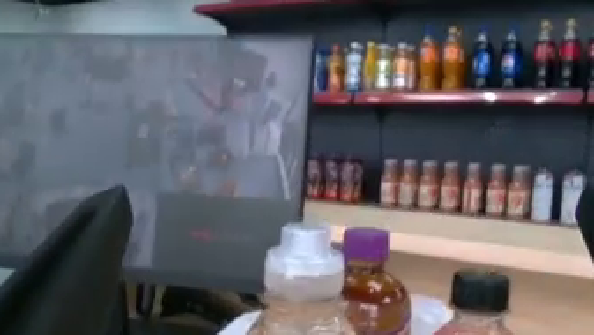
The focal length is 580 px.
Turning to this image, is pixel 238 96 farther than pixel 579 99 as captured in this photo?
No

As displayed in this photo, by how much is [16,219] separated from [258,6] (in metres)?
1.650

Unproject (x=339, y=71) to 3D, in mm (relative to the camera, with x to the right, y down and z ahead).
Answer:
(161, -348, 2196)

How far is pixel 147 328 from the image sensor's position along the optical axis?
0.767 metres

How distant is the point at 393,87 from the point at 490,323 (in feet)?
5.989

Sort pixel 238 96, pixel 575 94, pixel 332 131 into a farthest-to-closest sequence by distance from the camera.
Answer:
pixel 332 131, pixel 575 94, pixel 238 96

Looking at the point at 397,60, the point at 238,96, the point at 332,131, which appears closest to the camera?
the point at 238,96

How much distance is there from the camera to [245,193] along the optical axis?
0.657 metres

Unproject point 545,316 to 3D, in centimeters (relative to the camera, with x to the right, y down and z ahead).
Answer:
(27.0, 16.1, 60.9)

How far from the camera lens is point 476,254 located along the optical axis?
0.550 meters

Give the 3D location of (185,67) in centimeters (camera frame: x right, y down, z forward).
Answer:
(-12.6, -11.2, 69.1)

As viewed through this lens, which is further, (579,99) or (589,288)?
(579,99)

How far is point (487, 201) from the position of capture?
197.4 centimetres

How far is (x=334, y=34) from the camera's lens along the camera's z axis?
2295 mm

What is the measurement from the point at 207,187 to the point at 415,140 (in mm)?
1694

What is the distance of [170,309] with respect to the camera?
2.719 feet

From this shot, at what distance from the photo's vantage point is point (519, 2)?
1955mm

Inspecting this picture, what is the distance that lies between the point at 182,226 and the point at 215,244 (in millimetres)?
45

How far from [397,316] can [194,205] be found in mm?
350

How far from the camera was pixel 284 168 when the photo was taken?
0.652 meters

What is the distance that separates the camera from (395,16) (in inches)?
85.50

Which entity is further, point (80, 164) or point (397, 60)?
point (397, 60)

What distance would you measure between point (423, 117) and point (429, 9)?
38.7cm
